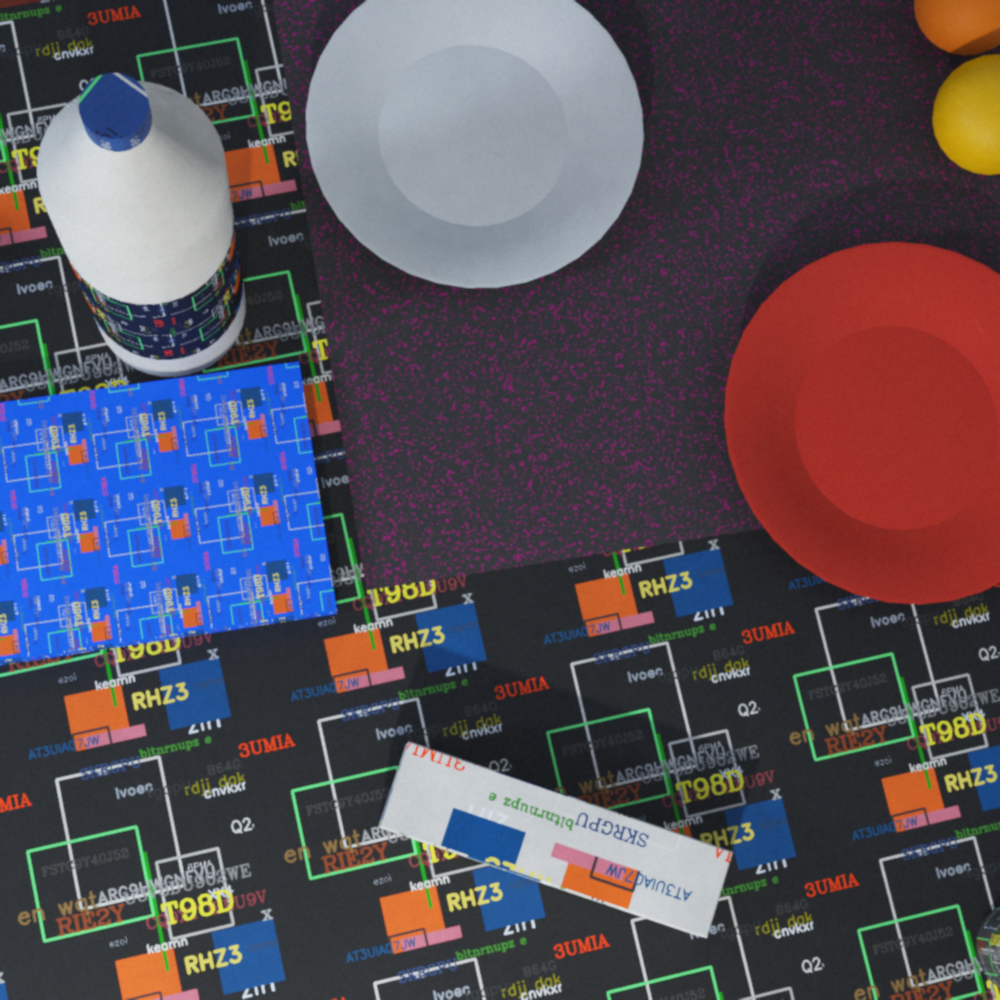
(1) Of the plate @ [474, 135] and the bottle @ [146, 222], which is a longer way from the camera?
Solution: From the camera's viewpoint, the farther of the plate @ [474, 135] and the bottle @ [146, 222] is the plate.
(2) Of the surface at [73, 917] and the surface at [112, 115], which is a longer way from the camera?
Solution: From the camera's viewpoint, the farther of the surface at [73, 917] and the surface at [112, 115] is the surface at [73, 917].
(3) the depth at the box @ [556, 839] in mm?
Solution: The range from the camera to the box @ [556, 839] is 1047 mm.
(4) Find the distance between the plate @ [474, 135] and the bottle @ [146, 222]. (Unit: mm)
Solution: Between the plate @ [474, 135] and the bottle @ [146, 222], the distance is 332 mm.
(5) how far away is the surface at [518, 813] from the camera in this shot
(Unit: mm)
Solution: Relative to the camera, the surface at [518, 813] sits at a depth of 1047 mm.
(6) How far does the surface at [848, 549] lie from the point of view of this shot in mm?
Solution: From the viewpoint of this photo, the surface at [848, 549] is 1119 mm away.
